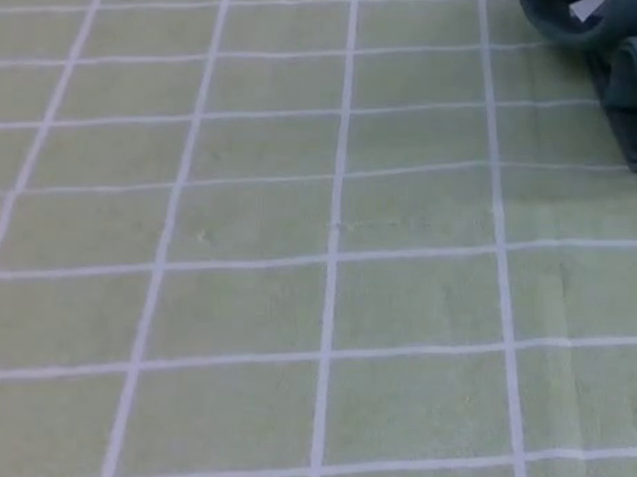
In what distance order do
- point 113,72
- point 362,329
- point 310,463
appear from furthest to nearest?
1. point 113,72
2. point 362,329
3. point 310,463

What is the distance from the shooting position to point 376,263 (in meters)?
0.349

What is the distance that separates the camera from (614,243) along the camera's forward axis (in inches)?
13.55

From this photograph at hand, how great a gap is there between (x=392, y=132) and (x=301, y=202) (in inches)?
1.73

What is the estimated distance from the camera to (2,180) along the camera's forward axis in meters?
0.401

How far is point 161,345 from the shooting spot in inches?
13.12

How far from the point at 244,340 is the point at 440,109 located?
0.120 m

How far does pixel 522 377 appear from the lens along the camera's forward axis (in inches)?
12.11

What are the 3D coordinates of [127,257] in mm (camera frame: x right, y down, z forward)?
(-52, 6, 365)

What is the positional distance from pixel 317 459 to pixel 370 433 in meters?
0.014

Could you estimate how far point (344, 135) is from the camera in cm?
40.3

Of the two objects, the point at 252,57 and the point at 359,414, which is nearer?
the point at 359,414

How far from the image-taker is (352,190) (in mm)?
378

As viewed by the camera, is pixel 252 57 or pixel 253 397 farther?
pixel 252 57

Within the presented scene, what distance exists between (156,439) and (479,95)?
0.557 feet

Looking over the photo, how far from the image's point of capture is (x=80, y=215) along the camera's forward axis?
38.3cm

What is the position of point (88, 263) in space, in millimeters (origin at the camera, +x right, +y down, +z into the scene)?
(-63, 7, 364)

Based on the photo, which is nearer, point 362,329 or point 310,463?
point 310,463

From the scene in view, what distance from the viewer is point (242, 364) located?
324 millimetres

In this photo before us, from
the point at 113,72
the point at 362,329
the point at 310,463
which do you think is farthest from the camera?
the point at 113,72

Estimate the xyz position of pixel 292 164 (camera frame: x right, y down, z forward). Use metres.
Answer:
(-0.008, -0.023, 0.392)

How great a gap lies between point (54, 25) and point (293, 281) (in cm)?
18.0

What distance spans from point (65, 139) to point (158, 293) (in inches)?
3.49
